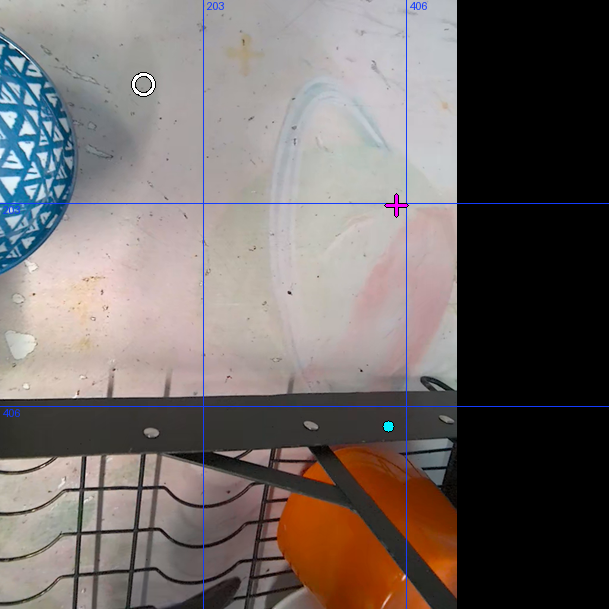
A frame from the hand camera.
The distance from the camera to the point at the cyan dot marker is 0.289 meters.
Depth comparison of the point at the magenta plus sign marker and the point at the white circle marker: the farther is the point at the magenta plus sign marker.
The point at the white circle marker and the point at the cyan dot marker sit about 0.261 meters from each other.
